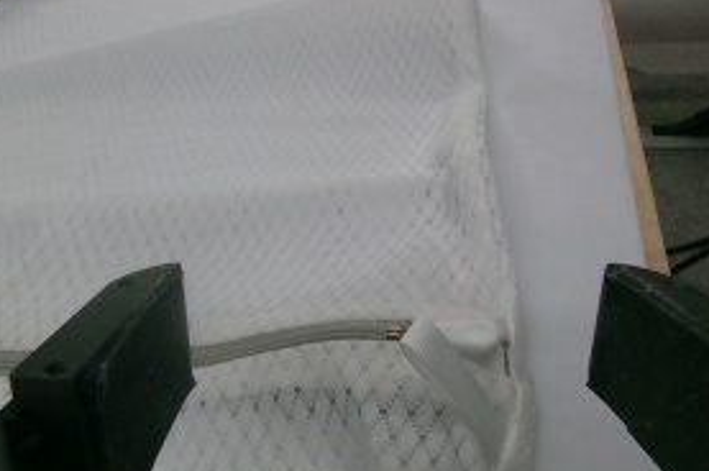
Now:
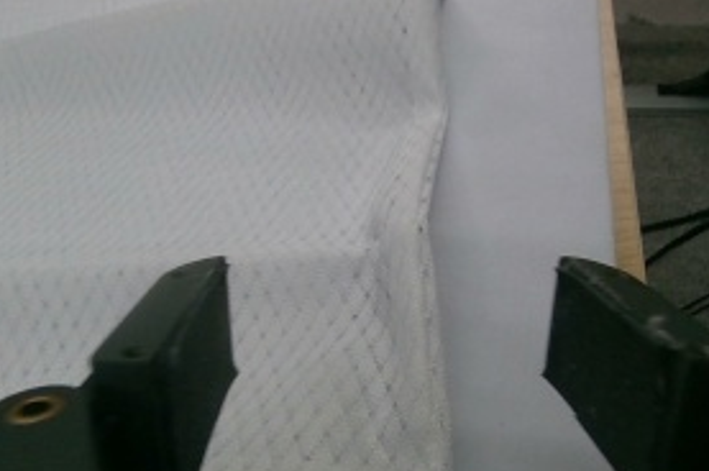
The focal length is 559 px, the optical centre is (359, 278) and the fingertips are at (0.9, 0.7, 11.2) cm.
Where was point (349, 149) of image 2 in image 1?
[408, 116]
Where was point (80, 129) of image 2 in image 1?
[175, 110]
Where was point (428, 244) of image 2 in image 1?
[489, 163]
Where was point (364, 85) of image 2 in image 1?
[417, 70]
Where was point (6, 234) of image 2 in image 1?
[124, 184]
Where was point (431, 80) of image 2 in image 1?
[473, 63]
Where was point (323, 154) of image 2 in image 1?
[388, 121]
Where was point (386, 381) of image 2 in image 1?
[461, 256]
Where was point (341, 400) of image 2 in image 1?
[426, 269]
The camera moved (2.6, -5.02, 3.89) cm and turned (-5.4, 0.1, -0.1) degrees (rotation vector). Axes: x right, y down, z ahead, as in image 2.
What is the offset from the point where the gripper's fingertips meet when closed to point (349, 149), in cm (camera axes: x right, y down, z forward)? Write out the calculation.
Same point in image 1: (408, 116)
Lens distortion: small
Without the rotation = (408, 116) rotated by (5.4, -0.1, 0.1) degrees = (409, 57)
Shift in y = 57 - 149 = -92 px
Pixels from centre = 57 - 278 = -221 px
Depth = (focal length * move down - pixels from centre * move ahead) / shift = (559 * (-5.02) - (-221) * 3.89) / (-92) = (-2806.18 - (-859.69)) / (-92) = -1946.49 / (-92) = 21.2 cm
Right of the camera = (x - centre x) * depth / focal length = (349 - 359) * 21.2 / 559 = -0.4 cm
Down from the camera = (y - centre y) * depth / focal length = (149 - 278) * 21.2 / 559 = -4.9 cm
From the fingertips = (right, down, depth) - fingertips = (-0.4, -4.9, 21.2) - (0.9, 0.7, 11.2) = (-1.3, -5.6, 10.0) cm
If I closed now, would that point be between the fingertips? no
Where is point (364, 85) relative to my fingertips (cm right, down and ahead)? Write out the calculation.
Same point in image 1: (417, 70)
Lens distortion: small
Without the rotation = (417, 70) rotated by (5.4, -0.1, 0.1) degrees = (419, 8)
Shift in y = 8 - 85 = -77 px
Pixels from centre = 8 - 278 = -270 px
Depth = (focal length * move down - pixels from centre * move ahead) / shift = (559 * (-5.02) - (-270) * 3.89) / (-77) = (-2806.18 - (-1050.3)) / (-77) = -1755.88 / (-77) = 22.8 cm
Right of the camera = (x - centre x) * depth / focal length = (364 - 359) * 22.8 / 559 = 0.2 cm
Down from the camera = (y - centre y) * depth / focal length = (85 - 278) * 22.8 / 559 = -7.9 cm
From the fingertips = (right, down, depth) - fingertips = (0.2, -7.9, 22.8) - (0.9, 0.7, 11.2) = (-0.7, -8.6, 11.6) cm
If I closed now, would that point be between the fingertips? no
